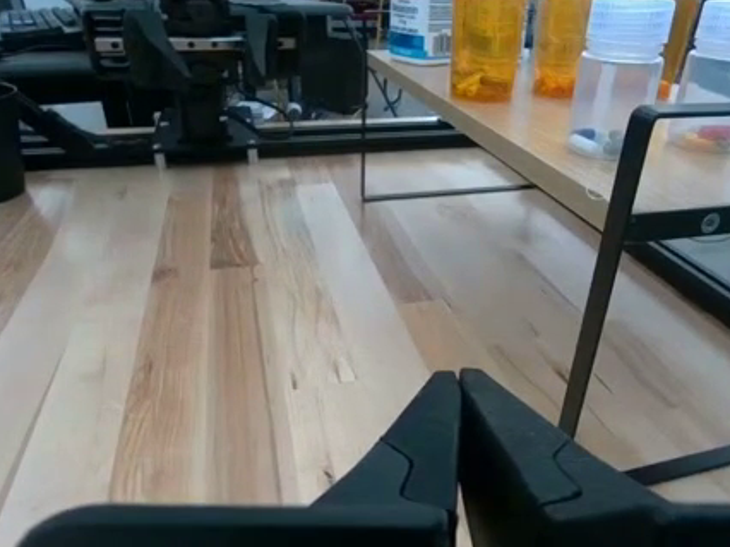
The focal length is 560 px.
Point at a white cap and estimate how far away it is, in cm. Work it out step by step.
Location: (628, 19)
Endpoints: (587, 21), (669, 28)
Size in the image = √((669 - 587)² + (28 - 21)²) = 82 px
True size ≈ 3.2 cm
Depth = focal length × true size / size in the image = 560 × 3.2 / 82 = 21.9 cm
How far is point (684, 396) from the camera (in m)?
0.329
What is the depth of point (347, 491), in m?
0.061
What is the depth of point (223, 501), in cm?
25.9
